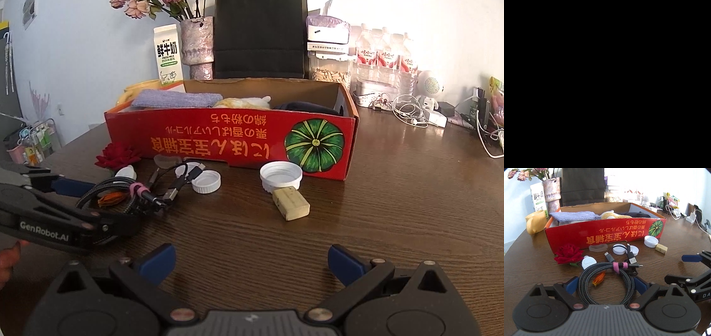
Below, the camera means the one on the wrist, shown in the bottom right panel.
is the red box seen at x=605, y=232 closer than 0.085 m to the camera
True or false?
False
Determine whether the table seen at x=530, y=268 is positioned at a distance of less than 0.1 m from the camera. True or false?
False
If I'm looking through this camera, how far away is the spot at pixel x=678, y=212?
0.588 m
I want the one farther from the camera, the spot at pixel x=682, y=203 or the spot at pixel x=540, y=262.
The spot at pixel x=682, y=203
